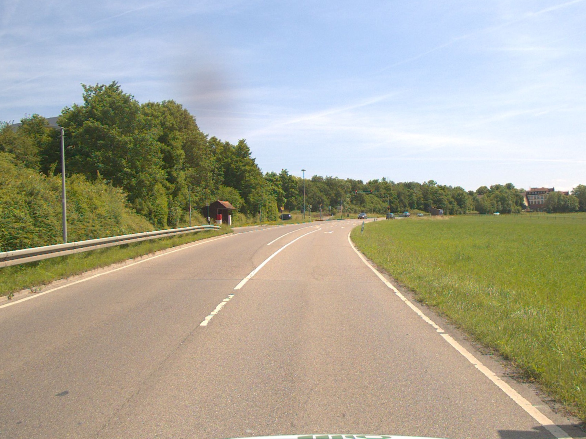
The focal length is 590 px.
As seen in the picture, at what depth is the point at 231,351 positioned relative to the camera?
21.8 ft

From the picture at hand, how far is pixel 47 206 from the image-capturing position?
81.1 ft

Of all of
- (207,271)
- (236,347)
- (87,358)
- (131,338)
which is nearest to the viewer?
(87,358)

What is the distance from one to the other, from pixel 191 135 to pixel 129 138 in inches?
1096

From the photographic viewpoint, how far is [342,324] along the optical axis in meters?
8.40

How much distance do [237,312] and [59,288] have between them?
535cm

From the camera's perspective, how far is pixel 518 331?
7232mm

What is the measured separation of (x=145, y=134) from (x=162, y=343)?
3557 centimetres

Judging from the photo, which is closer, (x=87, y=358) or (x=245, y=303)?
(x=87, y=358)

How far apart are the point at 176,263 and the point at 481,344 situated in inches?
514

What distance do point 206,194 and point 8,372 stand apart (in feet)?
211

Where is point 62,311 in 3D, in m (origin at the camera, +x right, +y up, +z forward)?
(-3.70, -1.40, 9.61)

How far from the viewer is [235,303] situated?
1027cm

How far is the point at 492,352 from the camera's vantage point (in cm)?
666

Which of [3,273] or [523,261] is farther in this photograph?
[523,261]

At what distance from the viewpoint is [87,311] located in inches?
372

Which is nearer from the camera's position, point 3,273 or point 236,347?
point 236,347

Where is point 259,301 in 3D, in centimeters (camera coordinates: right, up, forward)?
(-60, -139, 1057)

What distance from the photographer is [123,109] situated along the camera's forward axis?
41320 millimetres

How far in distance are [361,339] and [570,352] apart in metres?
2.45

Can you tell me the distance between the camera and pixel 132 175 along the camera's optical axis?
41310mm

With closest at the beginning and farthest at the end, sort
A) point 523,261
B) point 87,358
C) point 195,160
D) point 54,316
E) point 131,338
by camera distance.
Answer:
point 87,358
point 131,338
point 54,316
point 523,261
point 195,160

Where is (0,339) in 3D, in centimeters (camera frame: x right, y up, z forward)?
(-363, -142, 747)
